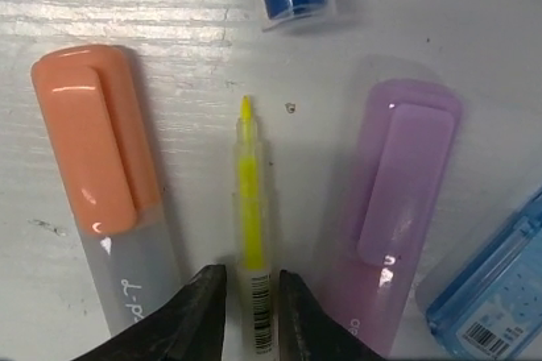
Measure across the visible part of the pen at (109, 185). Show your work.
True size ~ 2.2 cm
Edges: (68, 198), (154, 172)
Apparent size = sqrt((154 - 68)**2 + (198 - 172)**2) = 90 px
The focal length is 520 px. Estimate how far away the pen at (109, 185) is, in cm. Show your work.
Depth = focal length * true size / apparent size = 520 * 2.2 / 90 = 12.7 cm
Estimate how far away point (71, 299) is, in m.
0.155
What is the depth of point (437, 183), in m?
0.130
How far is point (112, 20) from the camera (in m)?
0.129
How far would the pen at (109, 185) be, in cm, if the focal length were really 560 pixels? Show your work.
Depth = focal length * true size / apparent size = 560 * 2.2 / 90 = 13.7 cm
